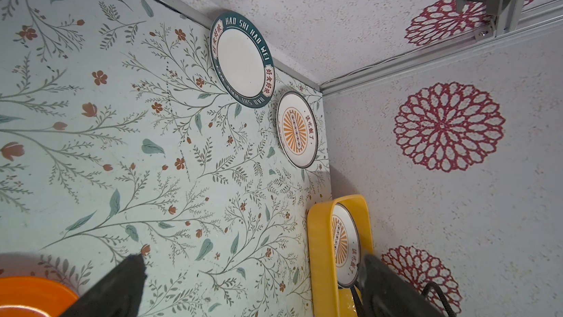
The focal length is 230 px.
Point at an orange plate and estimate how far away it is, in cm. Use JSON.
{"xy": [2, 309], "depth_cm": 18.9}
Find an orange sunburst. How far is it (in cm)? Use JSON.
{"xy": [292, 120], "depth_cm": 56.6}
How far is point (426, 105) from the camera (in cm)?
60.1
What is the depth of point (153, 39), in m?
0.337
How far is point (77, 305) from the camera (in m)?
0.067
